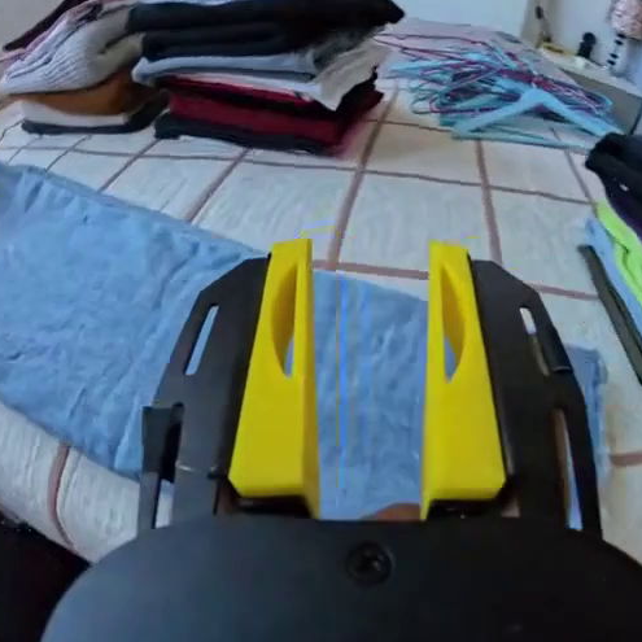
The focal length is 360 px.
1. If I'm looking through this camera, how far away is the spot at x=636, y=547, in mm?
About 198 mm
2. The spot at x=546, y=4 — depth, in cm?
About 124.8 cm
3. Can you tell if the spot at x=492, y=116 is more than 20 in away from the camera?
Yes
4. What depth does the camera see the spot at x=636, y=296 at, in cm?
About 30.3 cm
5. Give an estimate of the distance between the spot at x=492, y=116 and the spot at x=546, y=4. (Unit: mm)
About 1679 mm
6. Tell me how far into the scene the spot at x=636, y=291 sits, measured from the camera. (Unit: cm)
About 30.4 cm
